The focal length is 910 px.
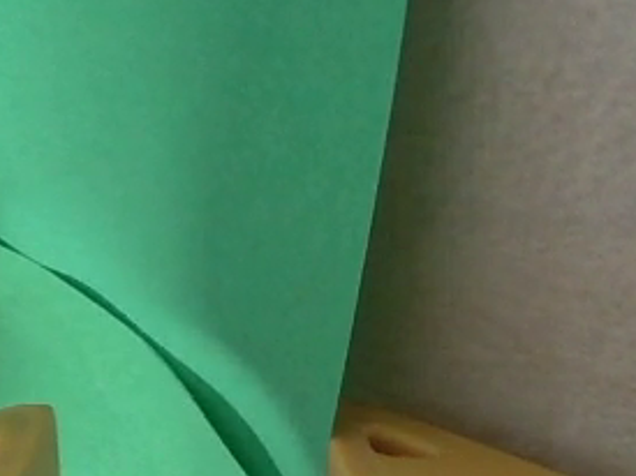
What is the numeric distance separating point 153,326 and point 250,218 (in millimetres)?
27

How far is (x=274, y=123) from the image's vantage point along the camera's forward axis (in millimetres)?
85

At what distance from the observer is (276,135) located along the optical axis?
0.281ft

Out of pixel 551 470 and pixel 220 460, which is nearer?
pixel 551 470

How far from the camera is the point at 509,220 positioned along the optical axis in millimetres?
78

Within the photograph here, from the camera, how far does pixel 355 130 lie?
0.080 meters

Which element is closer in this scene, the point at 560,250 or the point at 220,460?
the point at 560,250

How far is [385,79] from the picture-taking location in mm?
77

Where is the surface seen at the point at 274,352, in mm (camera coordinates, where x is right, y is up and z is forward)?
(-5, -12, 99)

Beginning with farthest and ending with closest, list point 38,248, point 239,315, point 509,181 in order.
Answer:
point 38,248 → point 239,315 → point 509,181

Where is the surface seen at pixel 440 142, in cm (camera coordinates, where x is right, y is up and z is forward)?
(1.0, 0.8, 7.9)

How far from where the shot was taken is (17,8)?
0.100m

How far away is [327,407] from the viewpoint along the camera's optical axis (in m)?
0.097

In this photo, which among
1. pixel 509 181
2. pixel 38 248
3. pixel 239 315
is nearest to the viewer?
pixel 509 181

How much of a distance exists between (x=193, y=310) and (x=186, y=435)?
21 mm

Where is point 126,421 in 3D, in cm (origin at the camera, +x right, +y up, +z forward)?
(-2.7, -2.5, 12.8)

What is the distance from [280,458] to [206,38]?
49 millimetres

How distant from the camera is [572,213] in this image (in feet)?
0.245

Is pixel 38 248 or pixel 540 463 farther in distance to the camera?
pixel 38 248

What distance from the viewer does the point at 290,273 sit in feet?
0.305

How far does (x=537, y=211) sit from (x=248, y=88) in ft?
0.091
